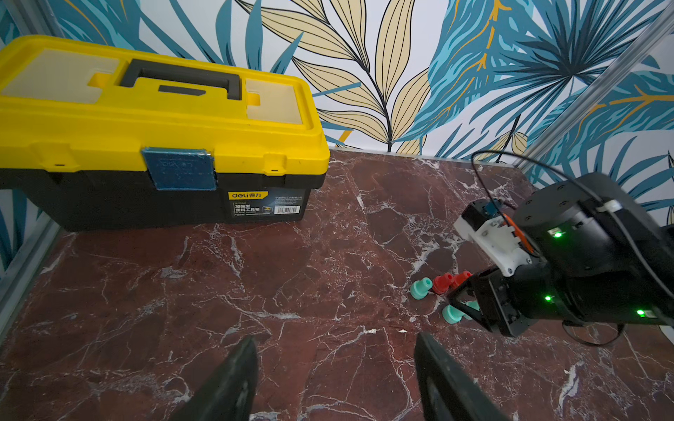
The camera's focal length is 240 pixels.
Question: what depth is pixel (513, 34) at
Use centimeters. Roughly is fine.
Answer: It's about 53 centimeters away.

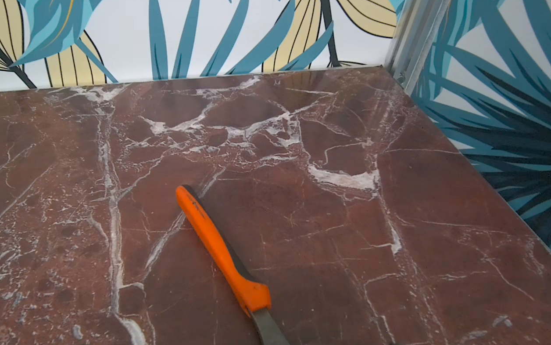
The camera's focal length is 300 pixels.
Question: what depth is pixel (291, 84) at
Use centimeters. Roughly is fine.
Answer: It's about 40 centimeters away.

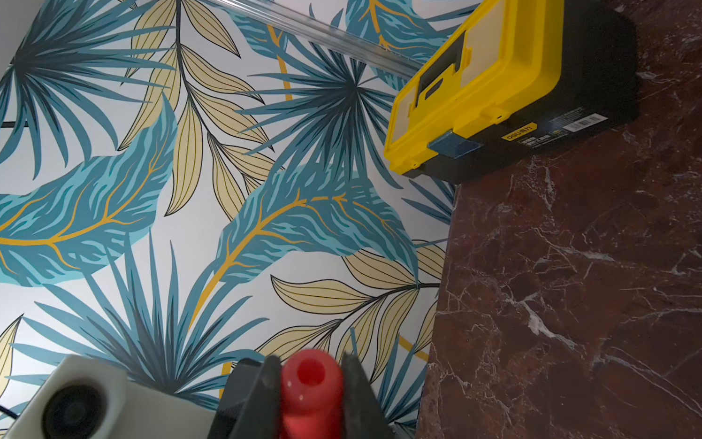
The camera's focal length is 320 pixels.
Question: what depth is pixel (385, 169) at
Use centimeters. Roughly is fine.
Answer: It's about 75 centimeters away.

